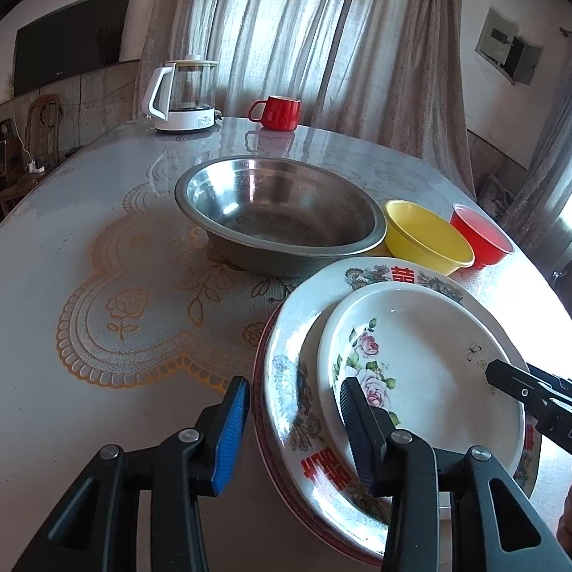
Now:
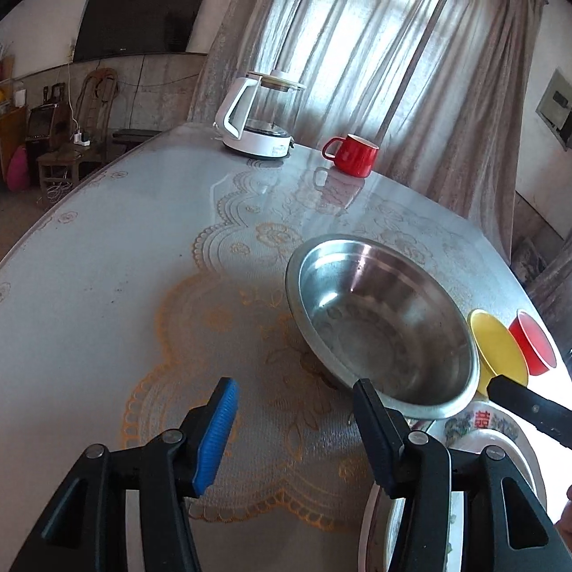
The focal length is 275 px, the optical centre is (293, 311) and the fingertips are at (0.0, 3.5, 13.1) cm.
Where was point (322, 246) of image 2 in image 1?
[210, 167]
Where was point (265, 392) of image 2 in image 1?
[172, 280]
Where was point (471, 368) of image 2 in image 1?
[374, 223]
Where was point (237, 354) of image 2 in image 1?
[152, 259]
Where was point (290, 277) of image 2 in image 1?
[177, 185]
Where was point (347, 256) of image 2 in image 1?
[238, 172]
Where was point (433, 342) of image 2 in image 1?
[331, 211]
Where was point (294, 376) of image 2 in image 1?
[200, 266]
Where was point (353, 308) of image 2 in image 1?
[262, 215]
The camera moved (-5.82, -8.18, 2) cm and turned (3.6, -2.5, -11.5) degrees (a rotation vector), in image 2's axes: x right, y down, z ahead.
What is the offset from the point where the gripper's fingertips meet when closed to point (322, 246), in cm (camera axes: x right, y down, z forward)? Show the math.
Match in image 1: (210, 167)
Lens distortion: too large to triangulate
Depth ≈ 21.3 cm
Right of the camera = (x - centre x) × depth / focal length = (322 - 293) × 21.3 / 275 = 2.2 cm
Down from the camera = (y - centre y) × depth / focal length = (246 - 311) × 21.3 / 275 = -5.0 cm
Offset = (right, down, depth) - fingertips = (2.2, -5.0, 21.3) - (0.0, 3.5, 13.1) = (2.2, -8.5, 8.2) cm
Between the fingers? no
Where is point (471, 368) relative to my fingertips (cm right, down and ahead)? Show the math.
Match in image 1: (374, 223)
Lens distortion: too large to triangulate
Depth ≈ 18.1 cm
Right of the camera ≈ 14.1 cm
Down from the camera ≈ 4.6 cm
Offset = (right, down, depth) - fingertips = (14.1, 4.6, 18.1) - (0.0, 3.5, 13.1) = (14.1, 1.1, 5.0) cm
Between the fingers? no
